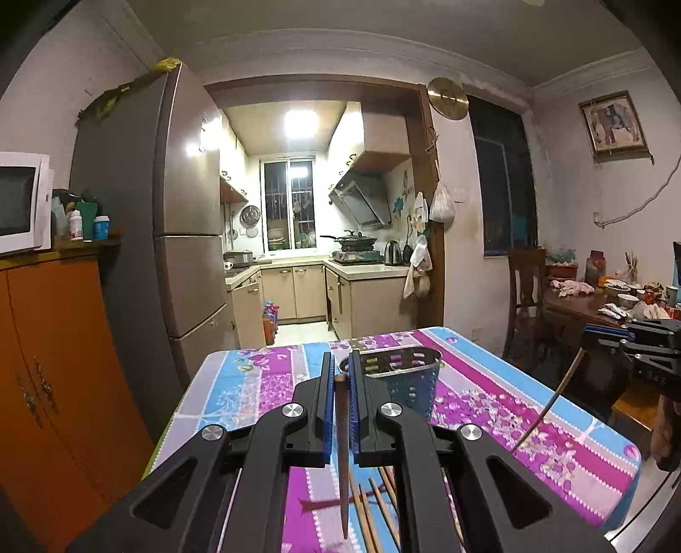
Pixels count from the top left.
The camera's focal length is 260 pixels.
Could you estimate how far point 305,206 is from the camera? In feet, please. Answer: 11.9 feet
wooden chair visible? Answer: yep
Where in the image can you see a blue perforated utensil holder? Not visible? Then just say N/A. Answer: 408,385
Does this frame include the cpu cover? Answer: nope
